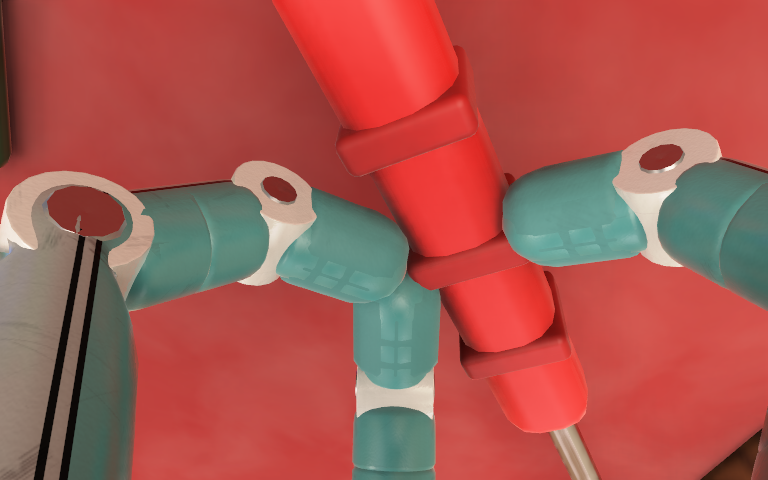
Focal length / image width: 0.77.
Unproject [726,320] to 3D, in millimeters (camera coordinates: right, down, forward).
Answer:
(113, 27, 198)

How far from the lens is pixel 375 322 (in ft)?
0.387

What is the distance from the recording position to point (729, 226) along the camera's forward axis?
0.260ft

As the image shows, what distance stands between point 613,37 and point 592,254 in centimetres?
7.1

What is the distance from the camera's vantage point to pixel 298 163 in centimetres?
17.4

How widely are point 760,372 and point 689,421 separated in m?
0.033

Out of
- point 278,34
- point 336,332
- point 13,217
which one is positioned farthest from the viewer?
point 336,332

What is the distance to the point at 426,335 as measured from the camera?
120mm

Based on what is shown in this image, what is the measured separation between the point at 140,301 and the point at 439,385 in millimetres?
160

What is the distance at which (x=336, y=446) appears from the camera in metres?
0.256

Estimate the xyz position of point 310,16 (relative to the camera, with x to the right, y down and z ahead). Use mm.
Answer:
(-11, -33, 87)

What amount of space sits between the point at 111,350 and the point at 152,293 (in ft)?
0.061

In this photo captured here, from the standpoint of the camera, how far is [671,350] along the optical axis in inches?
8.17

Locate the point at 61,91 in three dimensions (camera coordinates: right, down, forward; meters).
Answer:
(-0.089, -0.041, 0.165)

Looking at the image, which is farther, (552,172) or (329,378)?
(329,378)

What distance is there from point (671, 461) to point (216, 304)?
0.631ft

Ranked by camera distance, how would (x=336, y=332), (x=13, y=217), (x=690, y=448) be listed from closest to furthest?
(x=13, y=217)
(x=336, y=332)
(x=690, y=448)

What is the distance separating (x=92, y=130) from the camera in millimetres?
172

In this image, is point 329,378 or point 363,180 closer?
point 363,180

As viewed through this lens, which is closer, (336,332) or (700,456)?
(336,332)

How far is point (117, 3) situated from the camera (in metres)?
0.150

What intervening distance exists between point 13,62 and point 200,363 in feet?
0.397

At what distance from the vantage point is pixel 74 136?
174 millimetres
